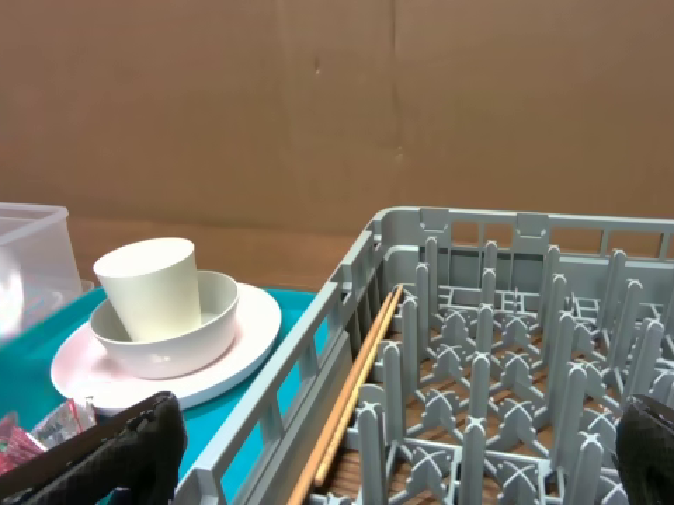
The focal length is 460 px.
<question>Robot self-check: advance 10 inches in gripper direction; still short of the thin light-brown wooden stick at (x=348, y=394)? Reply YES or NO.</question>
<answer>NO</answer>
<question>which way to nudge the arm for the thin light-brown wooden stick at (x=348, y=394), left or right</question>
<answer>left</answer>
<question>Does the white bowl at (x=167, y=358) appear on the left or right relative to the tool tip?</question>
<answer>left</answer>
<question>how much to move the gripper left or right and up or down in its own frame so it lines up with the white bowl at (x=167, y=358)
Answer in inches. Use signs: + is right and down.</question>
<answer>(-7.2, 6.0)</answer>
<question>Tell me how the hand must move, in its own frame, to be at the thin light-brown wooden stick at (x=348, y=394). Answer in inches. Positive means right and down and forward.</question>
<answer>(-1.5, 6.2, 7.1)</answer>
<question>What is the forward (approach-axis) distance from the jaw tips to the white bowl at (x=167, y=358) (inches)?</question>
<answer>8.5</answer>
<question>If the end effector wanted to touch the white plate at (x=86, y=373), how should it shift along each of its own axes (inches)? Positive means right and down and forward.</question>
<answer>(-10.2, 6.9, 8.8)</answer>
